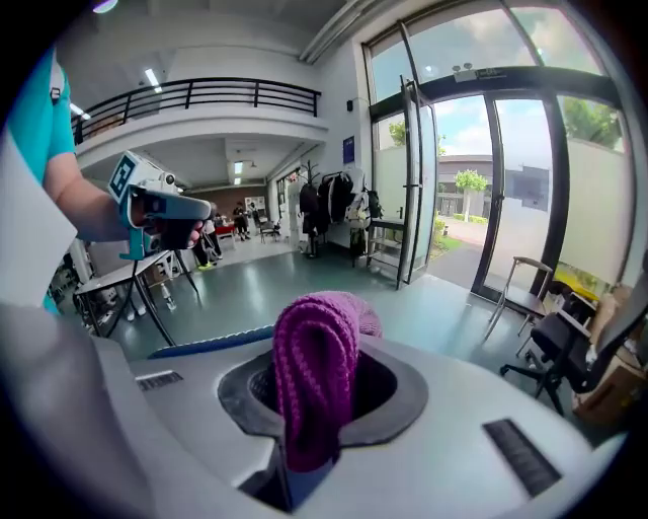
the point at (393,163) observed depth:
2.0 m
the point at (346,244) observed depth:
2.8 m
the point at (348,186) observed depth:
2.3 m
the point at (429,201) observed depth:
1.6 m
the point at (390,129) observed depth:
1.9 m
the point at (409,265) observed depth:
1.7 m
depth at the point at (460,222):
1.5 m
